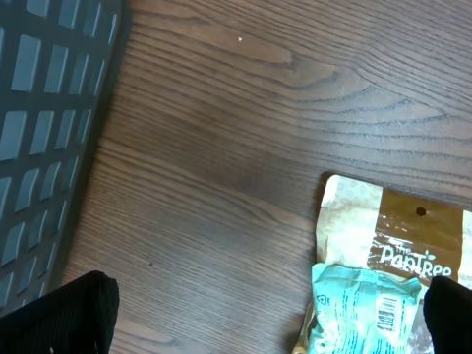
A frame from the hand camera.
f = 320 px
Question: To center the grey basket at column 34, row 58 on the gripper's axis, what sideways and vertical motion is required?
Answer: left: 110 mm / up: 57 mm

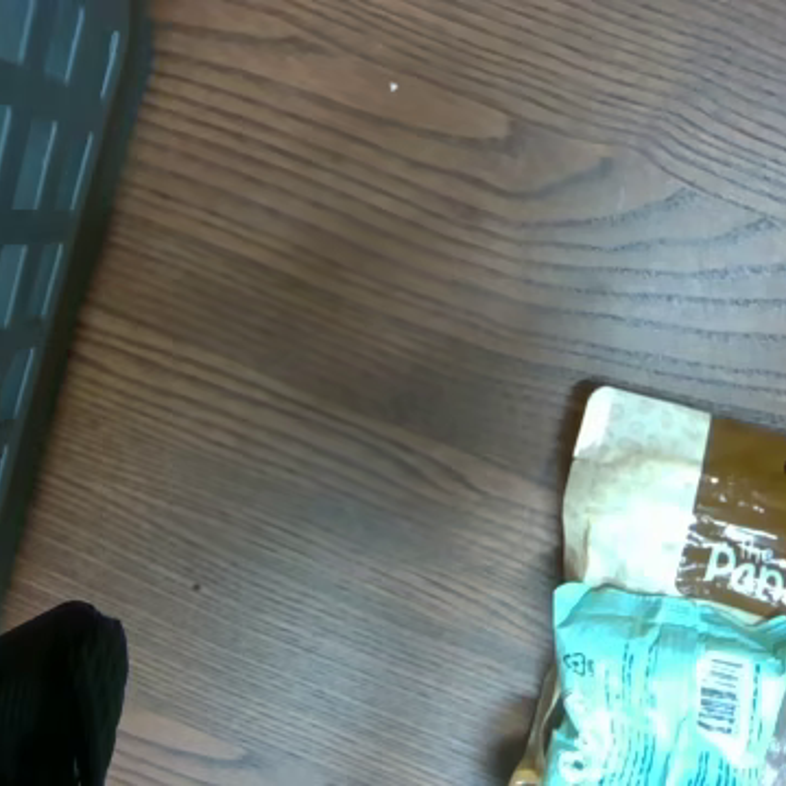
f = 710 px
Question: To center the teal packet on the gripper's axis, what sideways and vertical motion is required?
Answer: right: 74 mm / down: 115 mm

